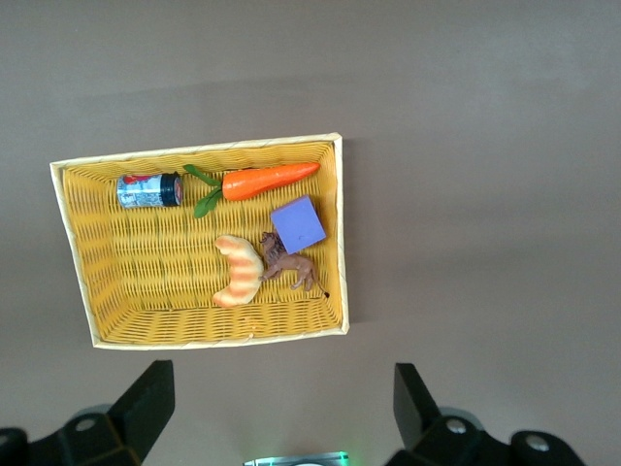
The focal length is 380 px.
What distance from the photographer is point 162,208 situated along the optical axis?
22.25 inches

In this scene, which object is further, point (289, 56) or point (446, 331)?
point (446, 331)

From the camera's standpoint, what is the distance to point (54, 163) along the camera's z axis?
482 millimetres

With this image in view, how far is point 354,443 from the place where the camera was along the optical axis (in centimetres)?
67.5

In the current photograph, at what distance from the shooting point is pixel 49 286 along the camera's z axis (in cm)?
59.9

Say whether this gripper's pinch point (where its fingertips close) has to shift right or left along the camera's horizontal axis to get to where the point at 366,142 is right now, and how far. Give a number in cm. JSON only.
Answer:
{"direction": "right", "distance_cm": 9.0}

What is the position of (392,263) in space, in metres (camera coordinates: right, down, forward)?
(0.127, 0.046, 0.600)

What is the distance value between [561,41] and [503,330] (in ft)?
1.477

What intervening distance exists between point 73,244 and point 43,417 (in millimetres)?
360

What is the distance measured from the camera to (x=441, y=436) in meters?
0.100

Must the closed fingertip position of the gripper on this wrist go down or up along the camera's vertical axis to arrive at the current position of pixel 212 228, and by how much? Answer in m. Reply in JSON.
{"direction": "up", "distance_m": 0.069}

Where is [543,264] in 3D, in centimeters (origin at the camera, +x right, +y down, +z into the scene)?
(37.5, 4.9, 60.4)

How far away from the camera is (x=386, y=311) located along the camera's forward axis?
0.618 meters

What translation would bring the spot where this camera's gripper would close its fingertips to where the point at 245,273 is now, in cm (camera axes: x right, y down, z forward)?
(-9.0, -0.2, 39.3)

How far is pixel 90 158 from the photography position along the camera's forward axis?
1.592ft

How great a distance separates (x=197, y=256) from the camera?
23.00 inches

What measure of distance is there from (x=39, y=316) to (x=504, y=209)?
0.768 meters

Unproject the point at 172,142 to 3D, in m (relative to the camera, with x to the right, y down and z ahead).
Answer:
(-0.207, -0.136, 0.552)

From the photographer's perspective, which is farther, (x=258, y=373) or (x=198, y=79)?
(x=258, y=373)

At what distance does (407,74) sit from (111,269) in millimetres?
530

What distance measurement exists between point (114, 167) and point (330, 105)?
12.33 inches

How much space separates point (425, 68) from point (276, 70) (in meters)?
0.214

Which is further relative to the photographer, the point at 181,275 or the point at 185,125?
the point at 181,275

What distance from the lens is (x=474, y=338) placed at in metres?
0.632

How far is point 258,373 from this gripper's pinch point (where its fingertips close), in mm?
514
